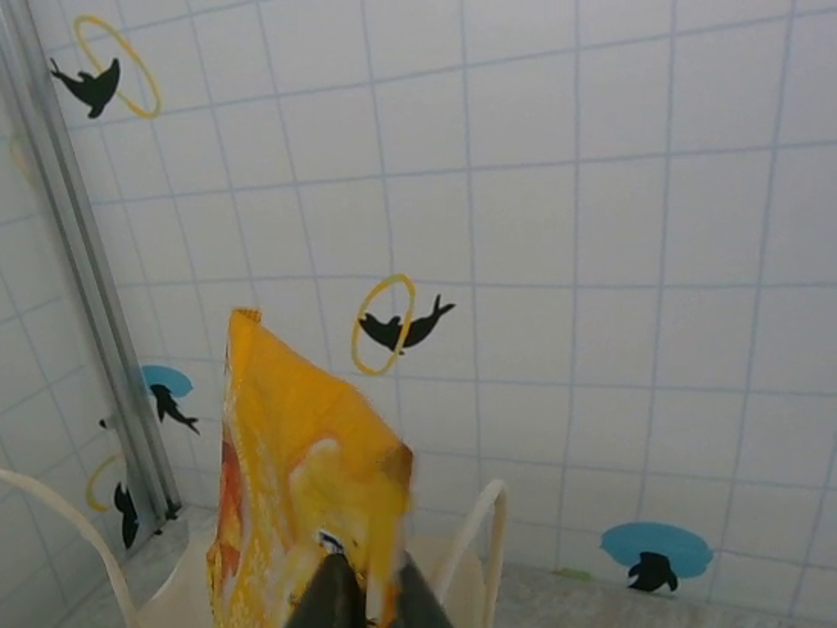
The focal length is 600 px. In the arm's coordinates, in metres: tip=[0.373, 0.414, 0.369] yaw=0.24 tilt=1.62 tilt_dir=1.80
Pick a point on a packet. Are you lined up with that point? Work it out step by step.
Packet: at (286, 503)
Going straight down, the gripper lands at: (366, 584)
Error right in the picture ≈ -0.015 m
Error up in the picture ≈ 0.020 m
Picture right, in the arm's axes = (cos(yaw), sin(yaw)) = (cos(0.24), sin(0.24)) = (0.971, 0.238)
Picture up, in the arm's axes = (-sin(yaw), cos(yaw)) = (-0.238, 0.971)
Move = error right × picture right + error up × picture up = -0.015 × (0.971, 0.238) + 0.020 × (-0.238, 0.971) = (-0.019, 0.016) m
Goal = tip + move = (0.373, 0.414) + (-0.019, 0.016) = (0.354, 0.430) m
Length of the move = √((-0.019)² + 0.016²) = 0.025 m
Lined up (within 0.02 m)? 0.025 ≥ 0.02, so no
